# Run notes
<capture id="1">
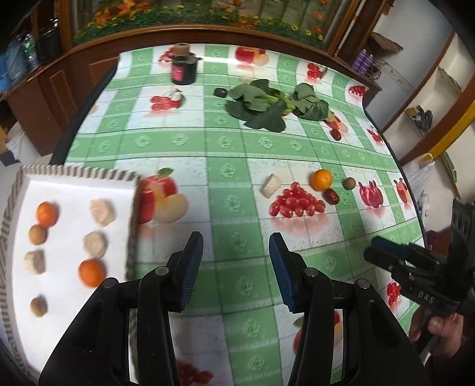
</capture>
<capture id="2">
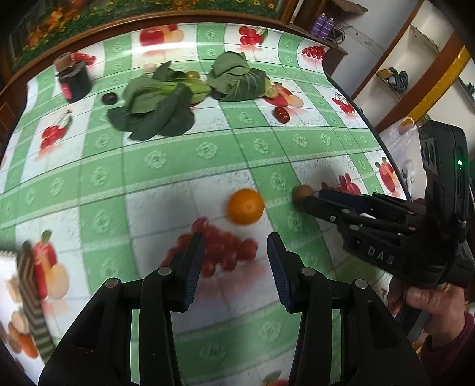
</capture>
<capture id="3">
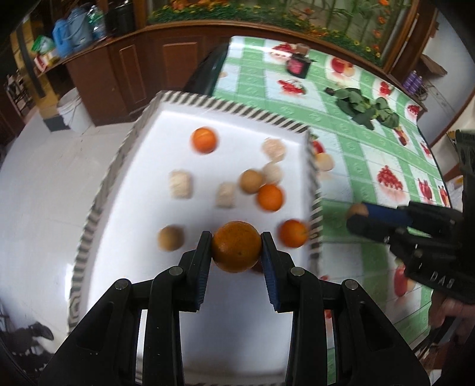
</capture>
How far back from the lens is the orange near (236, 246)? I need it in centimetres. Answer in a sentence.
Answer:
The orange near (236, 246) sits 10.3 centimeters from the camera.
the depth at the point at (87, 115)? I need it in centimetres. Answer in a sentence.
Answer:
Seen from the camera, the point at (87, 115) lies at a depth of 109.1 centimeters.
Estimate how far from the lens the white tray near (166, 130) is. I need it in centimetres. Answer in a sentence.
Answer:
From the lens, the white tray near (166, 130) is about 23.0 centimeters away.
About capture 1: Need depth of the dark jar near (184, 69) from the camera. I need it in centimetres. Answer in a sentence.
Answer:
The z-distance from the camera to the dark jar near (184, 69) is 29.6 centimeters.
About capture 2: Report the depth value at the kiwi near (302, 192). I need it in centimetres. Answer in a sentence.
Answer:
From where the picture was taken, the kiwi near (302, 192) is about 18.8 centimeters away.
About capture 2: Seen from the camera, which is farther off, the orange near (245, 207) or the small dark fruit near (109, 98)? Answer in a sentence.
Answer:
Between the orange near (245, 207) and the small dark fruit near (109, 98), the more distant from the lens is the small dark fruit.
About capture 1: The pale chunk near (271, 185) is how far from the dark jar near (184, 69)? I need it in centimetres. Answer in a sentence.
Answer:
The estimated distance from the pale chunk near (271, 185) to the dark jar near (184, 69) is 29.1 centimeters.
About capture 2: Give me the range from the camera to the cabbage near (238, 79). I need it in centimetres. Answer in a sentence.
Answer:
The distance from the camera to the cabbage near (238, 79) is 22.9 centimeters.
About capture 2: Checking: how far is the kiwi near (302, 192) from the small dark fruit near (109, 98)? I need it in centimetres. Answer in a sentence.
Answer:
The Euclidean distance from the kiwi near (302, 192) to the small dark fruit near (109, 98) measures 28.8 centimeters.
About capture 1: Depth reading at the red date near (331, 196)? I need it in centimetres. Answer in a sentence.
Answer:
Seen from the camera, the red date near (331, 196) lies at a depth of 25.2 centimeters.
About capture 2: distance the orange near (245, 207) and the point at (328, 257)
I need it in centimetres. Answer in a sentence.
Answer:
The vector from the orange near (245, 207) to the point at (328, 257) has a length of 12.1 centimeters.
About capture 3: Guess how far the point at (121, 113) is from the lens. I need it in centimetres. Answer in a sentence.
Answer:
The picture puts the point at (121, 113) at a depth of 114.1 centimeters.
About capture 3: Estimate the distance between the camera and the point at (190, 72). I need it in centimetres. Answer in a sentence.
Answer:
The scene depth at the point at (190, 72) is 106.9 centimeters.
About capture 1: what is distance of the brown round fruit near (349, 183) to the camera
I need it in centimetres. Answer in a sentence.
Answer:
The depth of the brown round fruit near (349, 183) is 27.5 centimeters.
